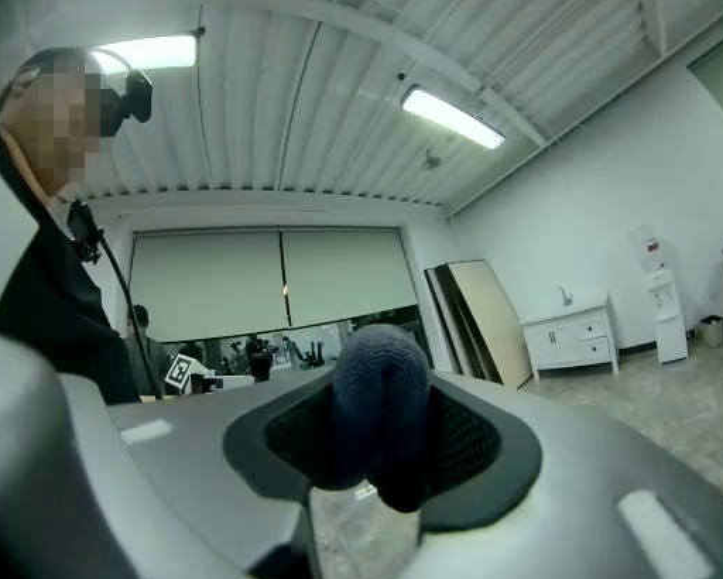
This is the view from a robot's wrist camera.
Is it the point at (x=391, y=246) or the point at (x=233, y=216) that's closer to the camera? the point at (x=233, y=216)
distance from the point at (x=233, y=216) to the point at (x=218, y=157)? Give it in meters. 0.7 meters
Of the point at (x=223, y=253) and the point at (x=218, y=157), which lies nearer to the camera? the point at (x=218, y=157)
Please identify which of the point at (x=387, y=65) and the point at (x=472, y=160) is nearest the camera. the point at (x=387, y=65)
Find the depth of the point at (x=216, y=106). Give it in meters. 1.1 meters
